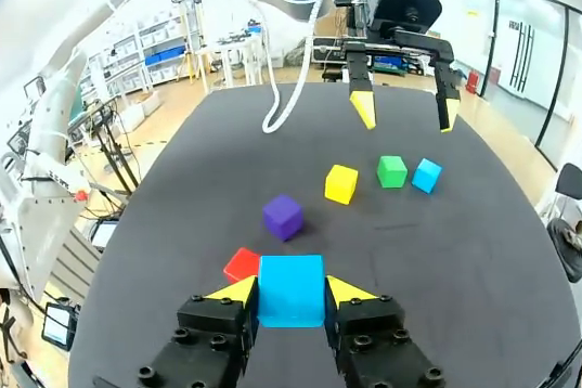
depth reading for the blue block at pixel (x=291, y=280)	3.8 in
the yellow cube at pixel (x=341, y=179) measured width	1.3 in
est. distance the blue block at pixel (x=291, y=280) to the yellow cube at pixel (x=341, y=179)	6.9 in
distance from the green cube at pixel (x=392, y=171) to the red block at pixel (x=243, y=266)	8.1 in
